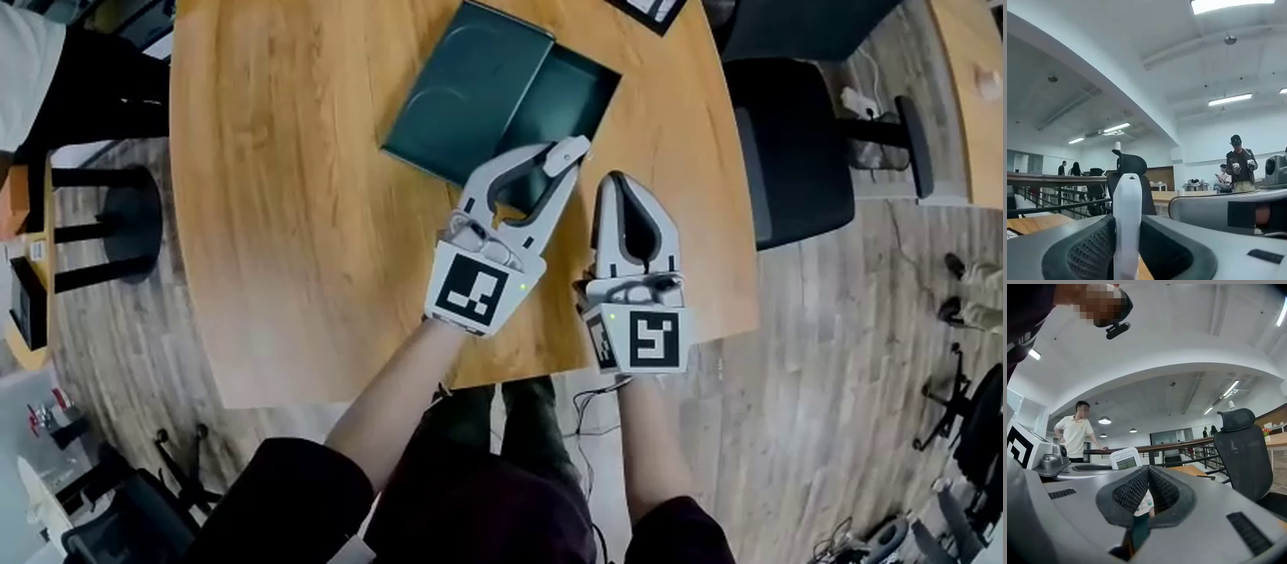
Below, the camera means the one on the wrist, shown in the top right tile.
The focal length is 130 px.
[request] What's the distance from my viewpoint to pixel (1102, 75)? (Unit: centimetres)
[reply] 149.1 centimetres
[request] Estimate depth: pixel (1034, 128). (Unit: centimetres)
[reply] 435.9 centimetres
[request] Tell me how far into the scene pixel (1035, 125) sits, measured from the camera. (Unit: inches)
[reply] 173.9 inches
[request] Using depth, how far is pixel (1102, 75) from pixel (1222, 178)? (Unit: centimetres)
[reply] 437.4 centimetres
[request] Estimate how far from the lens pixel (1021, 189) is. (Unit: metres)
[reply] 3.838 metres
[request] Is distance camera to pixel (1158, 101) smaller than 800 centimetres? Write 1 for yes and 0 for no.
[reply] 1
